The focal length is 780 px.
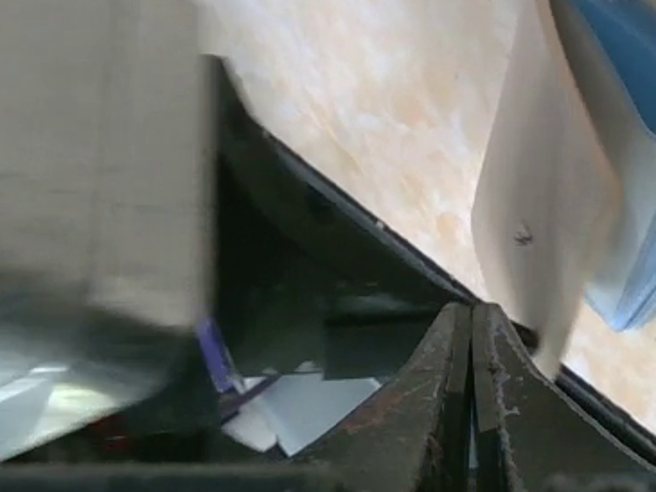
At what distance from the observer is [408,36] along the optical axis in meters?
0.272

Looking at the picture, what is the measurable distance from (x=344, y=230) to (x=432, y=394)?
0.238 ft

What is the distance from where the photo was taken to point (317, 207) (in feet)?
0.528

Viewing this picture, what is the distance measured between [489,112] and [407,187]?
0.301 feet

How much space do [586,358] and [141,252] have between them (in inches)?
9.27

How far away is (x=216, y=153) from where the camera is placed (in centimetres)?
13.5

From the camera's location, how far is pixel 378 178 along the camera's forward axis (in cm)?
36.2

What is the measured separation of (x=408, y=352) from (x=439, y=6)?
0.388 feet

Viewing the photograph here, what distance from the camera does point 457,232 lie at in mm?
315

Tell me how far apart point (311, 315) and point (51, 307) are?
0.111 m

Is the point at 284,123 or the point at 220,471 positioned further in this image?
the point at 284,123

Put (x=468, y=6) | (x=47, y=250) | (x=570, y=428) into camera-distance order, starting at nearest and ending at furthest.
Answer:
(x=47, y=250) → (x=570, y=428) → (x=468, y=6)

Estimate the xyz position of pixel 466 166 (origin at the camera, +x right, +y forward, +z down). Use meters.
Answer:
(0.051, 0.281, -0.029)

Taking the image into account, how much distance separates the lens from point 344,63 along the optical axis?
33.1 centimetres

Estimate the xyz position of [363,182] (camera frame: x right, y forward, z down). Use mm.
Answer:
(18, 379, -31)

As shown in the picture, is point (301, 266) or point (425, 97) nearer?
point (301, 266)

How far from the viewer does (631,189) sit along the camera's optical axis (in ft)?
0.590

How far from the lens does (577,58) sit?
17.1 centimetres

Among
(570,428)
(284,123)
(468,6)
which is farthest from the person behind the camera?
(284,123)

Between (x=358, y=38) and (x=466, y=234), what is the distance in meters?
0.089

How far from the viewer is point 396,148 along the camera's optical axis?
0.327 m

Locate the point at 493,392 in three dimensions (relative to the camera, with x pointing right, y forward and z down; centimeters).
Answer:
(2.1, 9.7, 1.9)

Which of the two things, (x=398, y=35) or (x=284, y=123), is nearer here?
(x=398, y=35)
